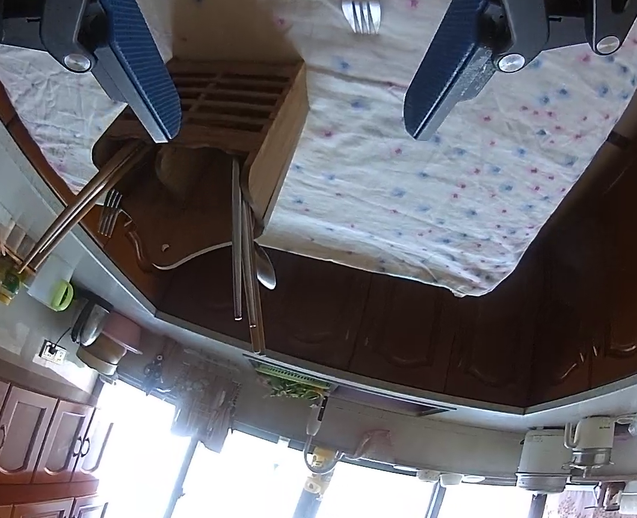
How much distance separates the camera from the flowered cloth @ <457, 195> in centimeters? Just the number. 37.6
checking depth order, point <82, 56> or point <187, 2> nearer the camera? point <82, 56>
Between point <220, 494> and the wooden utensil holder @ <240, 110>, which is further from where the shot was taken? point <220, 494>
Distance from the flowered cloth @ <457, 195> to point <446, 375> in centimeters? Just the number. 100.7
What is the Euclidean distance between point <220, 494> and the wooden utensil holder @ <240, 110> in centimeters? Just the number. 195.5
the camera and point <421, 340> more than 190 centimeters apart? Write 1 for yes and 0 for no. 0
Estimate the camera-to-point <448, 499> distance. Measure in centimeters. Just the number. 162.1
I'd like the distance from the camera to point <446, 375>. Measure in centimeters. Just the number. 121.0
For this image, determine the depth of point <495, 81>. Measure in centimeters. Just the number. 24.6
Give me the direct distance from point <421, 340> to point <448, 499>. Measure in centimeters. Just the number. 113.8
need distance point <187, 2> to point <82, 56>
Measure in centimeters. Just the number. 26.0
